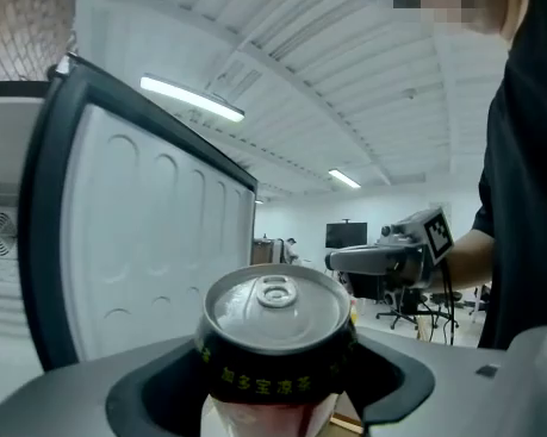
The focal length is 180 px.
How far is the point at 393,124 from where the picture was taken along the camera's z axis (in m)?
2.337

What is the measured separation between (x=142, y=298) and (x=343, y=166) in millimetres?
4471

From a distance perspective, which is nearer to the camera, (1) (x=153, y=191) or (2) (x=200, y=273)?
(1) (x=153, y=191)

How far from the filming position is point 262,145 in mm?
3529

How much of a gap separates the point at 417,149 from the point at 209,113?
369.4cm

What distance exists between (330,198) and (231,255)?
5226 mm

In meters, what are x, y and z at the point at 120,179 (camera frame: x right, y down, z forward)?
(-0.158, -0.045, 0.153)

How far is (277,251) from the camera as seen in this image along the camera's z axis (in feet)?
9.565

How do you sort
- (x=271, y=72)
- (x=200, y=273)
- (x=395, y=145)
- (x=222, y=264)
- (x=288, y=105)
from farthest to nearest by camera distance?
1. (x=395, y=145)
2. (x=288, y=105)
3. (x=271, y=72)
4. (x=222, y=264)
5. (x=200, y=273)

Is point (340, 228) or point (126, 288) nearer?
point (126, 288)

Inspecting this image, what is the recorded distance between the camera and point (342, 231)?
182.13 inches

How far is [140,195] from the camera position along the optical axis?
176mm

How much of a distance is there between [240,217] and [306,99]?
2177 mm

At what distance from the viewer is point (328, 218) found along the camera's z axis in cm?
510.2

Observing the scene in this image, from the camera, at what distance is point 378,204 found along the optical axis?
426.3cm

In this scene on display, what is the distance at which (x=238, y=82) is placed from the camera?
1.963 m

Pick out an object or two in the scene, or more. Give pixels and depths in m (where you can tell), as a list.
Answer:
- can (277, 359)
- open fridge door (153, 254): 0.192 m

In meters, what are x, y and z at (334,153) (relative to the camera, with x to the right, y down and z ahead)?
(1.232, -1.350, 3.514)
